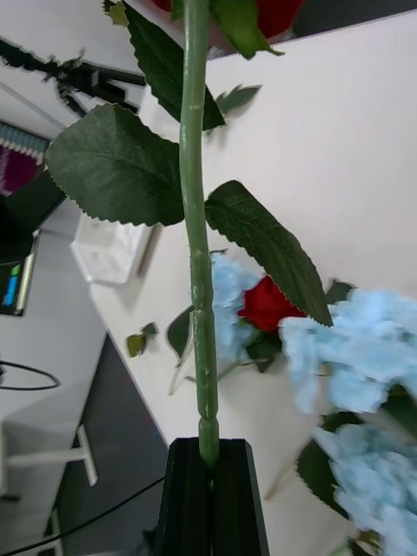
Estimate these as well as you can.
Figure out whether the spot at (104, 532) or the spot at (56, 473) is nearer the camera.
the spot at (104, 532)

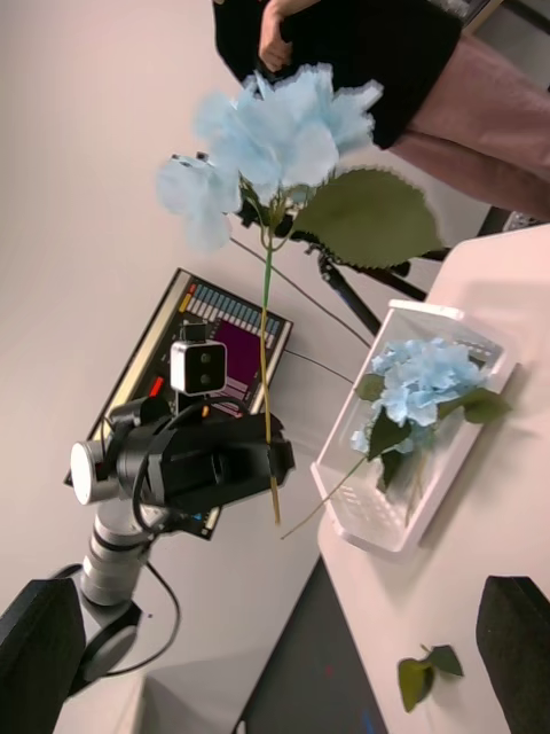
Figure out whether the spot at (214, 69) or the spot at (501, 351) is nearer the camera.
the spot at (501, 351)

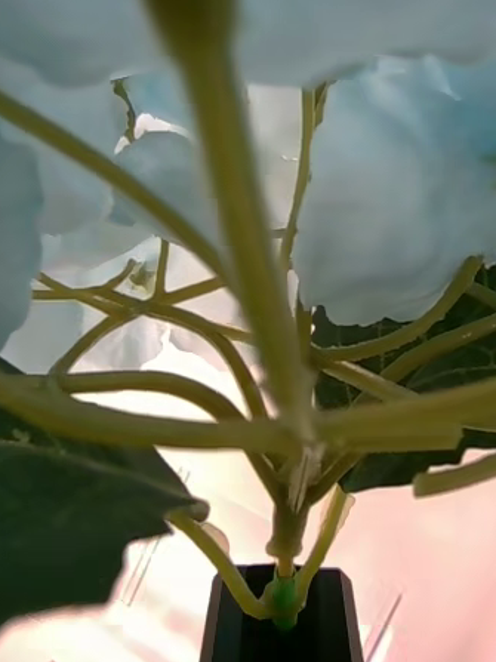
Figure out whether the spot at (427, 570) or the spot at (113, 613) is nearer the camera.
the spot at (427, 570)

